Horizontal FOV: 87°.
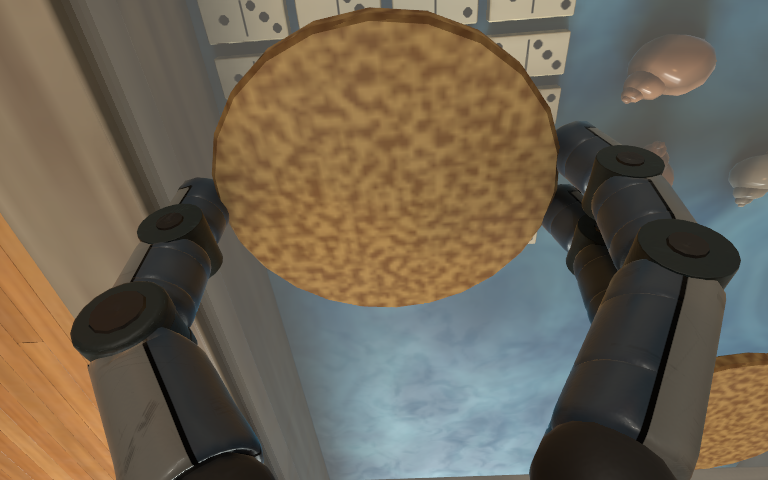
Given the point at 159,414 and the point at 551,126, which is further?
the point at 551,126

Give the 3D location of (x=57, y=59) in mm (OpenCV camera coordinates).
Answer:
(-88, -49, 109)

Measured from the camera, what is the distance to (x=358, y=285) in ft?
0.443

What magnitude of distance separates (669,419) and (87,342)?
89 millimetres

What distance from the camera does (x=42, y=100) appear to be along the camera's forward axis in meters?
0.115

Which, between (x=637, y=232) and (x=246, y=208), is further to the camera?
(x=246, y=208)

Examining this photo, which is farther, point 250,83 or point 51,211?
point 51,211

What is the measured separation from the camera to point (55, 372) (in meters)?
0.885

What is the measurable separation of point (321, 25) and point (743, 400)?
9.64 inches

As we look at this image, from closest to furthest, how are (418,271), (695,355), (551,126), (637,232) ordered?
(695,355)
(637,232)
(551,126)
(418,271)

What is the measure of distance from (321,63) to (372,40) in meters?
0.012

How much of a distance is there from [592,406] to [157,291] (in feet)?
0.254

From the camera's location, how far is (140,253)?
0.298 feet

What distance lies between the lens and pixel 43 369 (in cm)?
88.0

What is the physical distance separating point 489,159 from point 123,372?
8.9cm

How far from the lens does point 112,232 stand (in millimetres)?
141

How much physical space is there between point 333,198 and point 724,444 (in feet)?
0.819

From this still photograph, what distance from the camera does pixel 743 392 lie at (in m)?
0.189

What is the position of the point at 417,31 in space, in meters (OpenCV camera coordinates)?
(0.007, -0.043, 0.083)

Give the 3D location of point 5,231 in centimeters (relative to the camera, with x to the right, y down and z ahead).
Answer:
(-63.3, -1.4, 67.8)

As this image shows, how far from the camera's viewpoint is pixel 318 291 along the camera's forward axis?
0.137 m

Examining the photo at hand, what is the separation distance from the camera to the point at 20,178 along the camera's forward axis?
0.129 metres

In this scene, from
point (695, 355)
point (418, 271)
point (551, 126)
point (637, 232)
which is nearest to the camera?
point (695, 355)
